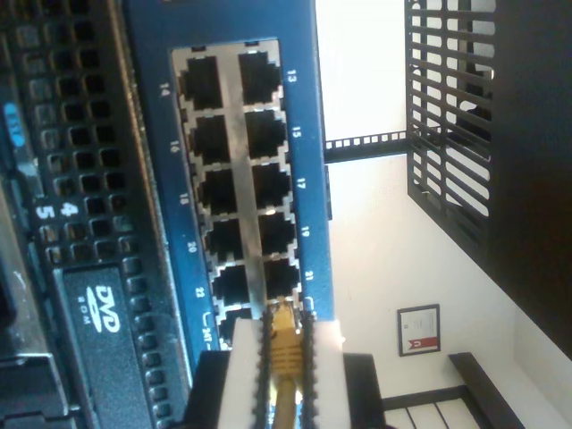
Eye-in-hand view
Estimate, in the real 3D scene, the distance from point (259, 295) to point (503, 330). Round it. About 3.8 metres
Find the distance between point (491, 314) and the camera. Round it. About 3.6 metres
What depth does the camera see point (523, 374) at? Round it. About 3.6 metres
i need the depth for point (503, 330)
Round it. About 3.6 metres
